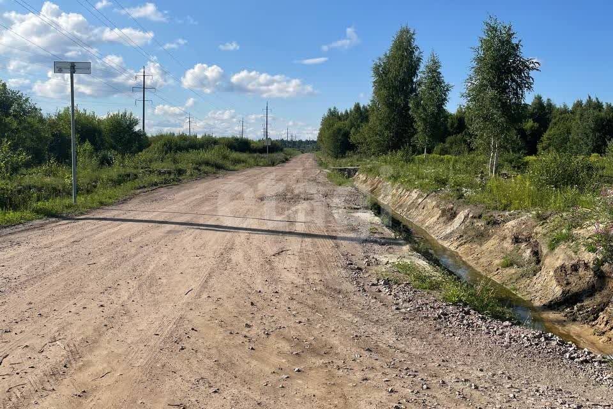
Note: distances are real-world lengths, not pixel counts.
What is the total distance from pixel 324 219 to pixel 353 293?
6.57 meters

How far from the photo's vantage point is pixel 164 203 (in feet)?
51.1

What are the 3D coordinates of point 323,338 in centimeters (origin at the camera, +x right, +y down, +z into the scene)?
(21, 166, 511)

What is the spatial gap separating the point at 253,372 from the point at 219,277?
320 cm

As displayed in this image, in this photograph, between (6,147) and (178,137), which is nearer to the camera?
(6,147)

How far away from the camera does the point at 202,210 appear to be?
46.4 feet

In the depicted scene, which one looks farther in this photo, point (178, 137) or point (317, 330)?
point (178, 137)

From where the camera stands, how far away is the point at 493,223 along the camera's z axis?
10648 millimetres

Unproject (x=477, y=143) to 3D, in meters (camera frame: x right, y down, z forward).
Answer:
(7.55, -2.69, 18.11)

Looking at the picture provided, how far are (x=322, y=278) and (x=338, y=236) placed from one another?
11.5ft

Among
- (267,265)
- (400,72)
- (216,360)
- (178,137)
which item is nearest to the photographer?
(216,360)

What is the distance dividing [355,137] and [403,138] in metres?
7.13

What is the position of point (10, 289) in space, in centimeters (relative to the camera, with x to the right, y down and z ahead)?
(-452, 129, 628)

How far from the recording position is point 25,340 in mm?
4703

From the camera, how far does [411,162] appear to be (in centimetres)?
2656

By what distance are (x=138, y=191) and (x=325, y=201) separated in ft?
27.8

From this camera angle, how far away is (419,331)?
17.8ft

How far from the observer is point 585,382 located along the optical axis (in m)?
4.37

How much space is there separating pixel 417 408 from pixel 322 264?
4739 millimetres

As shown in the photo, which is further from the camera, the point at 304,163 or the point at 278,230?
the point at 304,163

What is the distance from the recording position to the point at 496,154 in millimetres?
17562

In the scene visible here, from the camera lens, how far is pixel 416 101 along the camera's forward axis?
27781 millimetres

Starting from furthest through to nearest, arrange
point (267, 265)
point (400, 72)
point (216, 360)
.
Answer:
1. point (400, 72)
2. point (267, 265)
3. point (216, 360)
